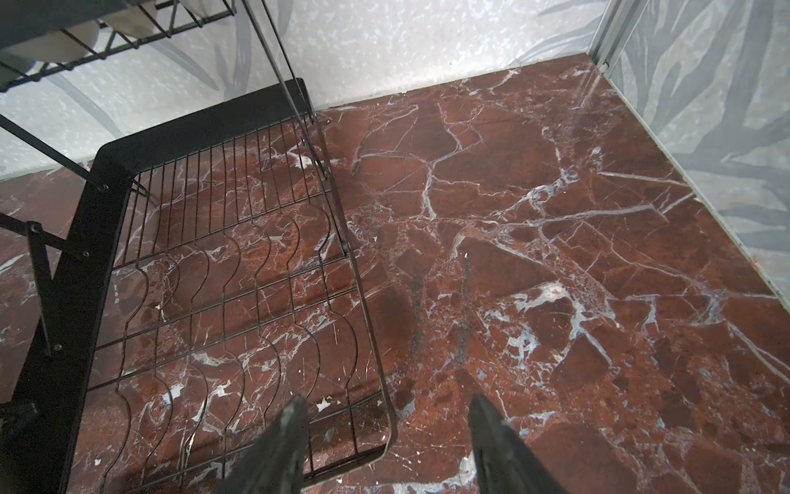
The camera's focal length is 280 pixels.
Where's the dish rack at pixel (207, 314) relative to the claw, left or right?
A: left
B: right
A
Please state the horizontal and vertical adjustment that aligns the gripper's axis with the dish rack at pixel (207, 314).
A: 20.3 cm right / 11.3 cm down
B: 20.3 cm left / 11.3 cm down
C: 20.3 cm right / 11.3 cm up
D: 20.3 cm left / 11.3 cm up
B
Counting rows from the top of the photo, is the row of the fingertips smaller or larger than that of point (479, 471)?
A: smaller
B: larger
A
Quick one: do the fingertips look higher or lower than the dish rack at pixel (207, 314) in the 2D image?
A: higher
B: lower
B
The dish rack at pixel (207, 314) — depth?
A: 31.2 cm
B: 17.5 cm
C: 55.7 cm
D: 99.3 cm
A
